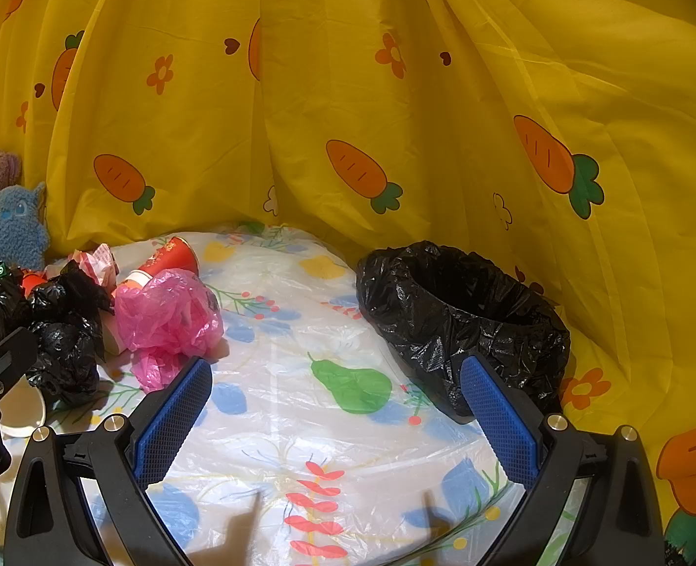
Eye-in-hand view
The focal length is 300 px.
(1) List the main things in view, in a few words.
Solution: lined bin, plastic bags, red cup-like item, blue plush, gripper, patterned cloths
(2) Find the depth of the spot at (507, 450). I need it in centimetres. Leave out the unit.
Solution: 7
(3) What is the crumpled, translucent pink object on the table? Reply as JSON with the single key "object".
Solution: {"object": "plastic bag"}
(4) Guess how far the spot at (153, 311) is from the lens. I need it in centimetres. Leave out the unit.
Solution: 22
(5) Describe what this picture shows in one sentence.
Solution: A two-fingered gripper with blue pads reaches over a table with a printed plastic cover, where crumpled bags and other litter lie to the left and a bin lined in black plastic stands to the right, in front of a yellow carrot-print curtain.
